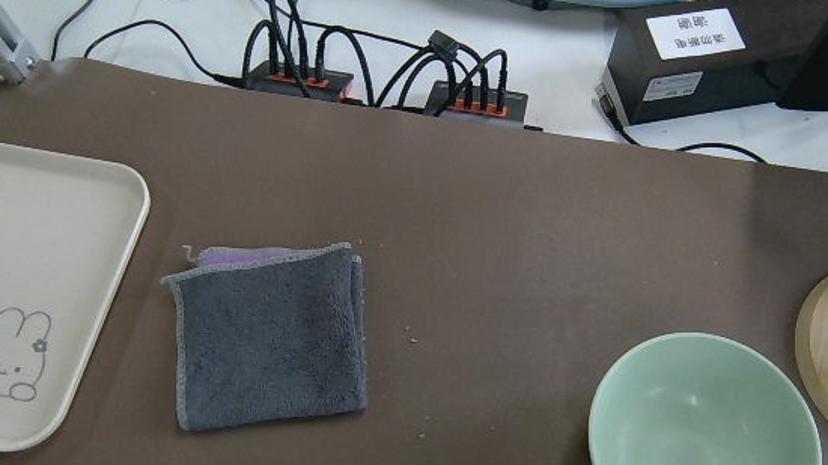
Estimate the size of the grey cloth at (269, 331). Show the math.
Actual span ≈ 12.6 cm
Edge pixels: (177, 341), (362, 322)
Apparent span = √((362 − 177)² + (341 − 322)²) = 186 px
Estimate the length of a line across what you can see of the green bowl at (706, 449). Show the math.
Actual span ≈ 13.2 cm
Edge pixels: (590, 446), (819, 446)
Apparent span = 819 − 590 = 229 px
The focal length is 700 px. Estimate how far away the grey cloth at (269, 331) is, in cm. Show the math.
Distance = focal length × actual span ÷ apparent span = 700 × 12.6 ÷ 186 = 47.4 cm
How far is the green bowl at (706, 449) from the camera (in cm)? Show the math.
Distance = focal length × actual span ÷ apparent span = 700 × 13.2 ÷ 229 = 40.3 cm
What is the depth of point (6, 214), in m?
0.516
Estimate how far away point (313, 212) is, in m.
0.522
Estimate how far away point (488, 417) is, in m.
0.465
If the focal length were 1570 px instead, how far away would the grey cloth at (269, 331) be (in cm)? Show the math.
Distance = focal length × actual span ÷ apparent span = 1570 × 12.6 ÷ 186 = 106.4 cm
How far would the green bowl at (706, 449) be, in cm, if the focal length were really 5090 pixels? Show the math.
Distance = focal length × actual span ÷ apparent span = 5090 × 13.2 ÷ 229 = 293.4 cm
